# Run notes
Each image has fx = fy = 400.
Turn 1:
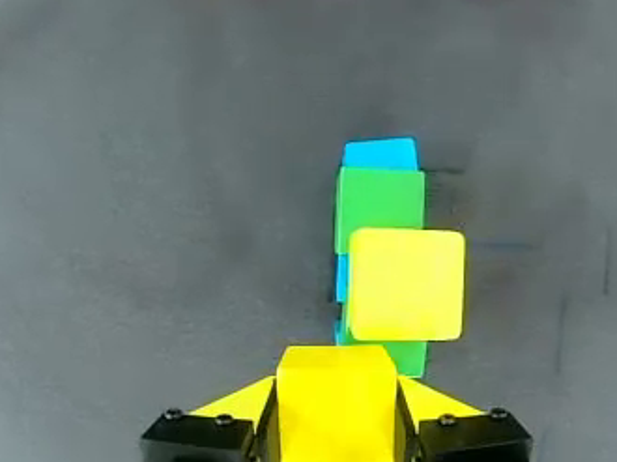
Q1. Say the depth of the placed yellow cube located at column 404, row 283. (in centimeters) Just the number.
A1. 10.1

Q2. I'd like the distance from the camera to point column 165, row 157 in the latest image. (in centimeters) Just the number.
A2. 19.8

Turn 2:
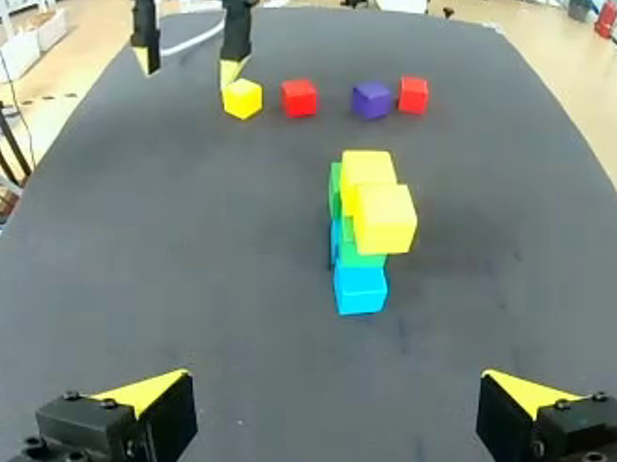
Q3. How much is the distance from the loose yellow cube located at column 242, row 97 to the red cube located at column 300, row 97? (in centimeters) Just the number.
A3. 6.2

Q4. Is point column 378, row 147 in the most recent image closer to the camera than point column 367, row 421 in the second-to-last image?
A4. no

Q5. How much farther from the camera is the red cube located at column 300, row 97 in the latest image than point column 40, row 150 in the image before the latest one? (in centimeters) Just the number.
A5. 20.1

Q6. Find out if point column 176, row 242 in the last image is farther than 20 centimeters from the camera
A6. yes

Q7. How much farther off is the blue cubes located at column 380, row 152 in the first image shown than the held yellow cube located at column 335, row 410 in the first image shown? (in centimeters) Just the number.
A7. 6.9

